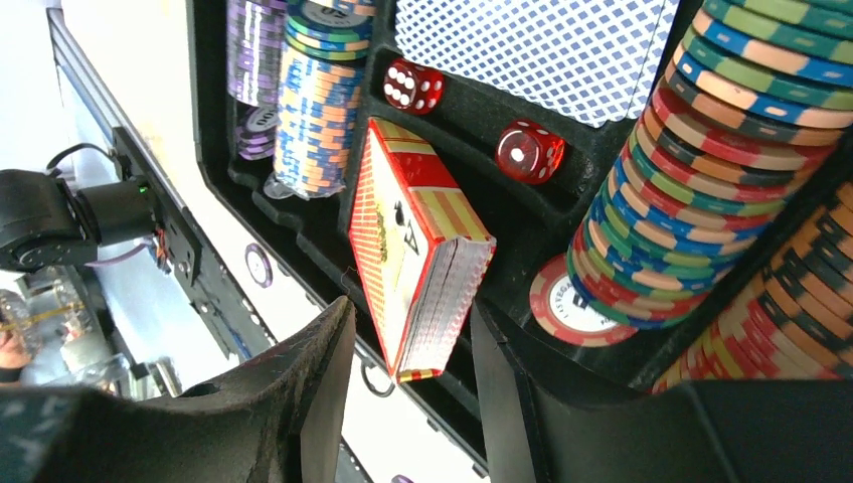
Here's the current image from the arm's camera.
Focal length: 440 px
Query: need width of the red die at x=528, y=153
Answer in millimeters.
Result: The estimated width of the red die at x=528, y=153 is 23 mm.
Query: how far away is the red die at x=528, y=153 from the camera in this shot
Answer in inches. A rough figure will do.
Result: The red die at x=528, y=153 appears at a camera distance of 6 in.
